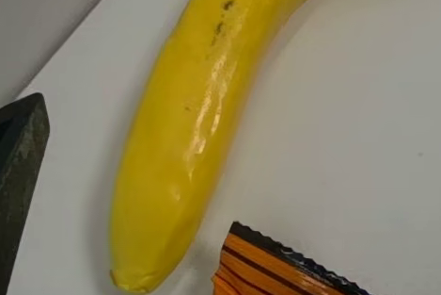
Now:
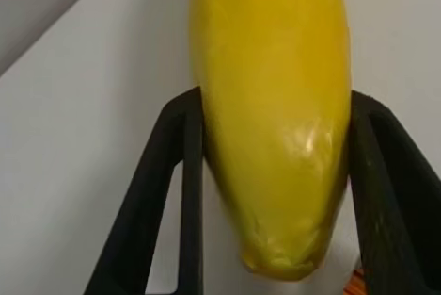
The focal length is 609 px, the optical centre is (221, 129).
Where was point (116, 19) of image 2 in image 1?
[60, 85]
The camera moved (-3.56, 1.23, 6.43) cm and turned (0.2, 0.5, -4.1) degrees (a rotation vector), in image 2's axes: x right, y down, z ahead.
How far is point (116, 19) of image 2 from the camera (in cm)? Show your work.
Same point in image 1: (60, 85)
Lens distortion: small
Without the rotation = (60, 85) rotated by (-0.2, -0.5, 4.1) degrees = (58, 75)
Parallax in x = 58 - 116 = -58 px
Pixels from centre = 58 - 221 = -163 px
Depth = (focal length * move right - pixels from centre * move ahead) / parallax = (609 * (-3.56) - (-163) * 6.43) / (-58) = (-2168.04 - (-1048.09)) / (-58) = -1119.95 / (-58) = 19.3 cm
